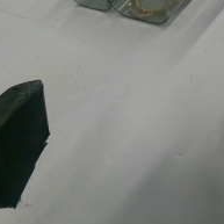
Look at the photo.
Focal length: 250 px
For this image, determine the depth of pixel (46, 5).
Roughly 27.2cm
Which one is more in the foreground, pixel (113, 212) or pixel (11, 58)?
Pixel (113, 212)
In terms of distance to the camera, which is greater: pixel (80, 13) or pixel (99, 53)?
Pixel (80, 13)
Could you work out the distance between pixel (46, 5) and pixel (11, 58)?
Roughly 7.7cm
